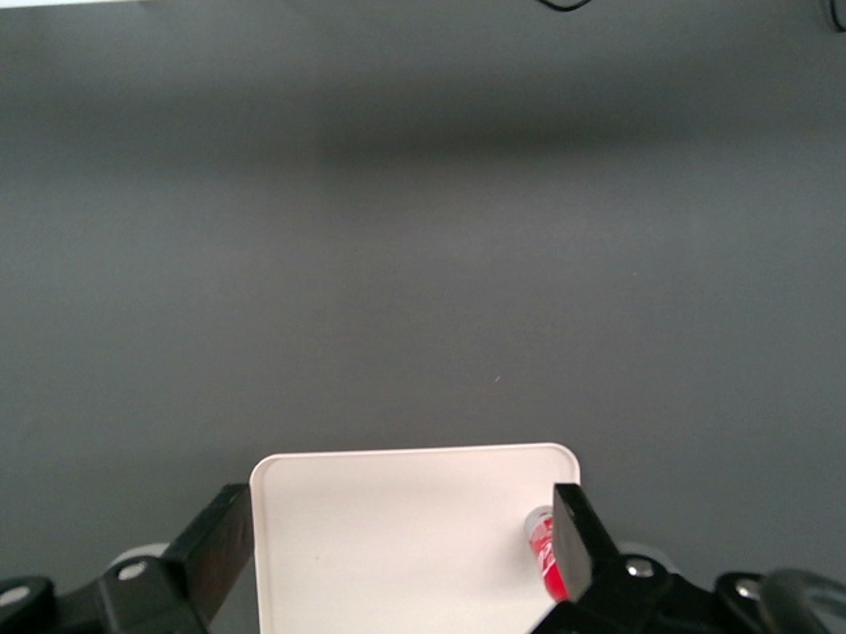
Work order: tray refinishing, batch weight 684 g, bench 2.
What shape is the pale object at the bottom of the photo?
It is rectangular with rounded corners.
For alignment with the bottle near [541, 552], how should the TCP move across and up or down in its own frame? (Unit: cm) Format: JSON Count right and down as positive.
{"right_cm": 12.3, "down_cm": 23.5}
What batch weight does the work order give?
684 g
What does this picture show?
A black two-fingered gripper is held over a grey surface, with a pale tray below it that has a red and white item near its right edge.
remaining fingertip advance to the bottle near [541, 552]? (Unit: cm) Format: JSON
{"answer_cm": 34.1}
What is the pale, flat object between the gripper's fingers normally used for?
Holding or carrying things
